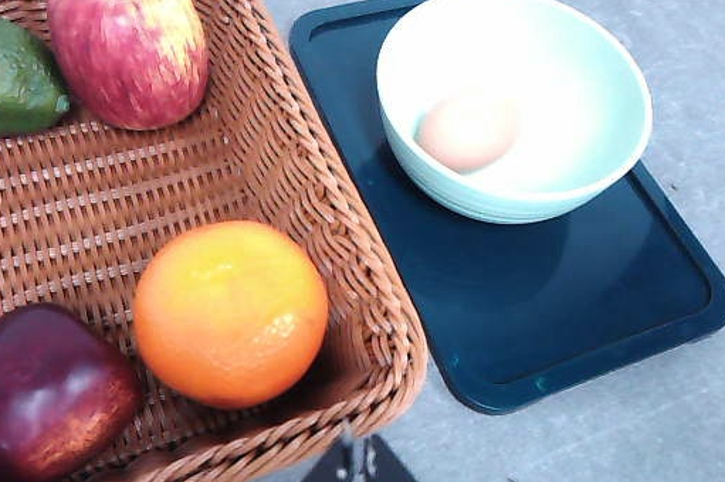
<question>Setting something down next to the orange fruit near (230, 295) but not between the orange fruit near (230, 295) and the egg near (470, 128), which side of the orange fruit near (230, 295) should it go, left or right?</question>
<answer>Left.</answer>
<question>If a horizontal line sweeps up the photo from its bottom edge, which would it touch first, the orange fruit near (230, 295) or the egg near (470, 128)?</question>
<answer>The orange fruit.</answer>
<question>If you removed whichever of the egg near (470, 128) or the dark red apple near (39, 394) is further right in the image, which would remain?</question>
<answer>The dark red apple.</answer>
<question>Which way should the gripper drift, left or right, to bump into the dark red apple near (39, 394)?</question>
<answer>Left.</answer>
<question>If this image were projected onto a see-through screen, is the basket near (54, 216) on the right or left for viewers on the projector's side?</question>
<answer>Left.</answer>
